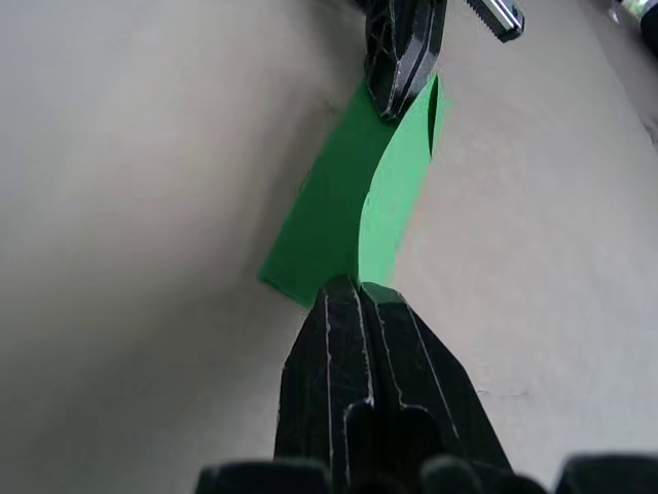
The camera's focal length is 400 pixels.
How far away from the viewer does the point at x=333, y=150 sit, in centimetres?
13.8 centimetres, roughly.
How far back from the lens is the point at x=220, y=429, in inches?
Approximately 3.2 inches.
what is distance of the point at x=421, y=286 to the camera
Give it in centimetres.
It's 12.6 centimetres away.
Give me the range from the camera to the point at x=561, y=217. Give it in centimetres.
Its depth is about 19.0 centimetres.
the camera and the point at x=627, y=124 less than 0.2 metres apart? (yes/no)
no
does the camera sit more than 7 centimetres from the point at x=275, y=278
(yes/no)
yes
